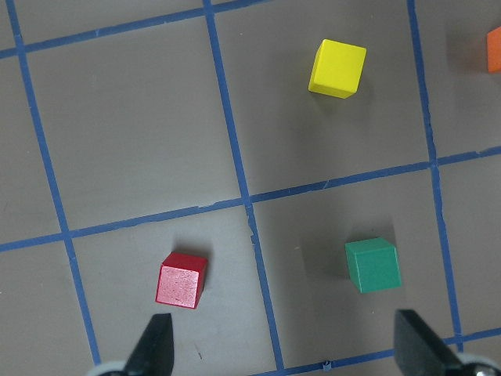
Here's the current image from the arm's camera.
Query: lateral delta fingertips to the red block @ (182, 278)
(Unit: cm) Round it. Say it as you would aloud.
Result: Ten centimetres to the left
Query: Tell me the distance from the camera to the red block @ (182, 278). (Unit: cm) Round it. Say it as you would aloud.
Result: Forty-two centimetres
